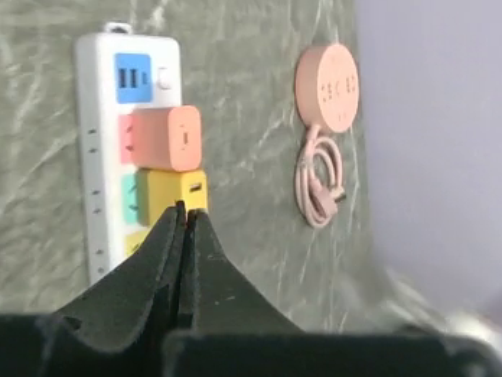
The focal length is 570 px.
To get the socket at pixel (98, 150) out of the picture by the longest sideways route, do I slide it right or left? Right
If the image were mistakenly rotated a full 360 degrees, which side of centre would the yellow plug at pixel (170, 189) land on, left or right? Left
